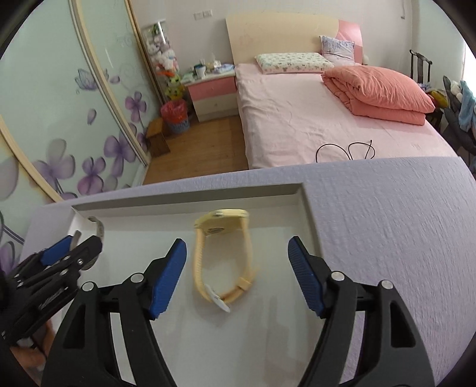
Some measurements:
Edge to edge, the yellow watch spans 5 centimetres.
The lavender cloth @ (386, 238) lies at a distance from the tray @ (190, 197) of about 21 centimetres.
